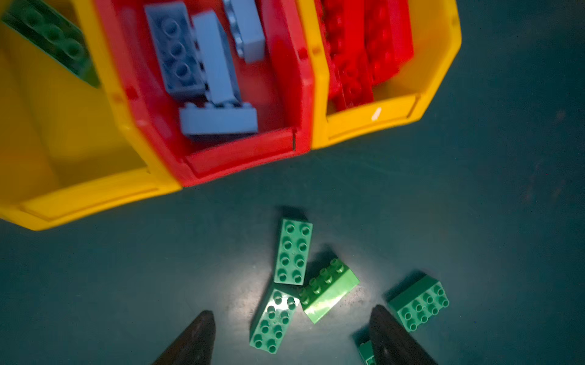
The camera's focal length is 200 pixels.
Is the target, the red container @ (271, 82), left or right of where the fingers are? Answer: Left, no doubt.
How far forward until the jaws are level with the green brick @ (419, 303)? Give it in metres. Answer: It's 0.098 m.
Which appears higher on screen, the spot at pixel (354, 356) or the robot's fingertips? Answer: The robot's fingertips are higher in the image.
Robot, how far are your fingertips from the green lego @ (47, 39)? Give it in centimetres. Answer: 25.7 cm.
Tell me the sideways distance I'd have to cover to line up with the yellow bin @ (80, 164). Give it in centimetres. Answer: About 19.2 cm to the left.
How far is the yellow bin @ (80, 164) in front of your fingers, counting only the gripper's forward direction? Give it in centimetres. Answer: The yellow bin @ (80, 164): 12.2 cm.
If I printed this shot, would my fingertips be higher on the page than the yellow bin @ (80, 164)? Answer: No.
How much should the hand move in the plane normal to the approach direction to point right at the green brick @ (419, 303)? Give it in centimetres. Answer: To center the green brick @ (419, 303) on the tool axis, the gripper moves 15.5 cm to the right and 13.1 cm down.
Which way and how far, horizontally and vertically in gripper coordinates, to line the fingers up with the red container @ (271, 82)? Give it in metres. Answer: Move 0.016 m to the left and 0.088 m up.
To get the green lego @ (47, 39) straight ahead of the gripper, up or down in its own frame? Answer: To aim directly at the green lego @ (47, 39), the end effector must shift, in its own frame, up.
